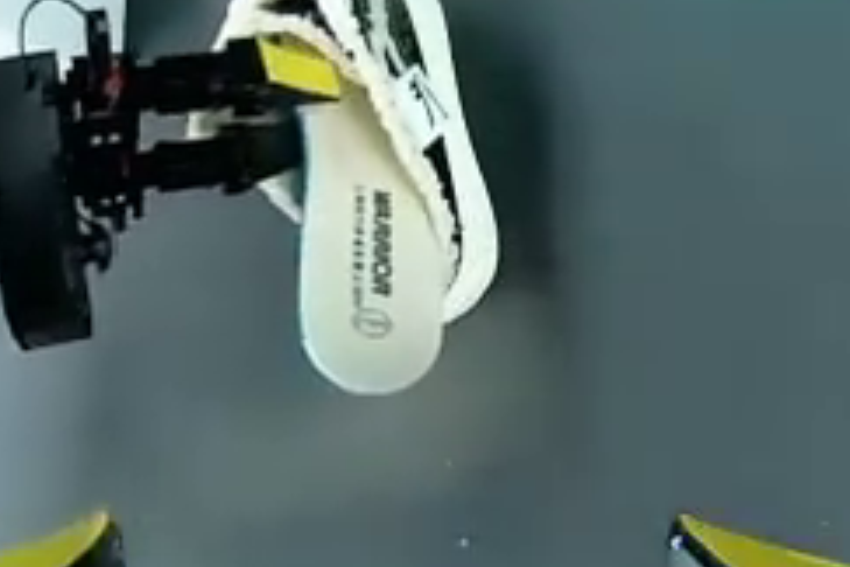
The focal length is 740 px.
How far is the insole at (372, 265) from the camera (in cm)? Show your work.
Actual size ≈ 12.1 cm
Endpoints: (372, 110), (372, 393)
Apparent size = 393 - 110 = 283 px
Distance = focal length × actual size / apparent size = 740 × 12.1 / 283 = 31.6 cm
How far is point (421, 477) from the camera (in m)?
0.370
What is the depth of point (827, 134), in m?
0.302
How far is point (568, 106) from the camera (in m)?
0.359
